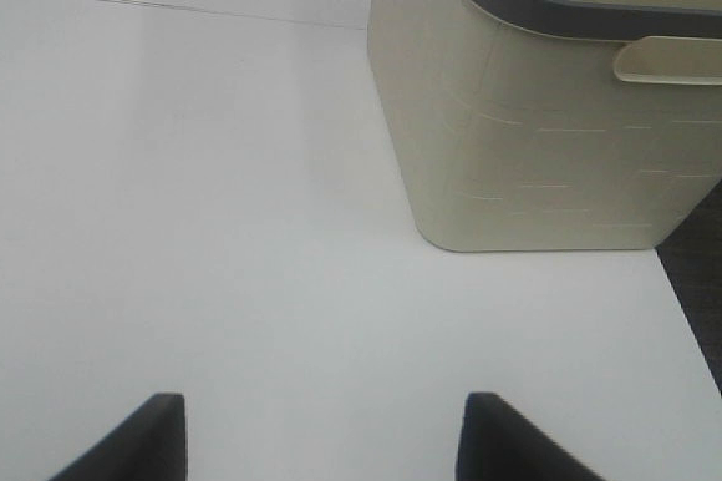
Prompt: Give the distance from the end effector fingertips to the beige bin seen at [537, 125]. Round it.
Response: 32cm away.

